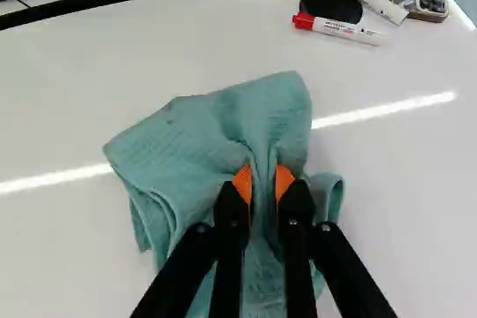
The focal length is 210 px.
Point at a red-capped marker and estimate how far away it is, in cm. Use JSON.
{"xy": [303, 21], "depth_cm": 27.9}
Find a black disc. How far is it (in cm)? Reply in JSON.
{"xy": [322, 2], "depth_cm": 30.3}
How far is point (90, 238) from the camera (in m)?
0.20
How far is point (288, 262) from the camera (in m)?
0.10
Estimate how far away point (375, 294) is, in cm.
8.8
